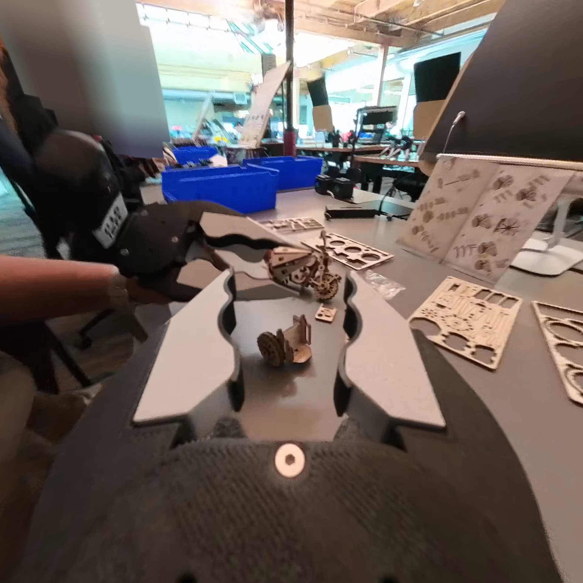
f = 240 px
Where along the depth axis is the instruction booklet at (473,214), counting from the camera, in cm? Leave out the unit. 39
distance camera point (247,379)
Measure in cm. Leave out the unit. 23
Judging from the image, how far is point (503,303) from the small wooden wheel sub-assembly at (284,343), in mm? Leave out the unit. 309
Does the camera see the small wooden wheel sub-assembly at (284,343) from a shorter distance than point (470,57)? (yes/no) Yes.
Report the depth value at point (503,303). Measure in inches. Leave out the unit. 13
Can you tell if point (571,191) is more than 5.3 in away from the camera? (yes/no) Yes.
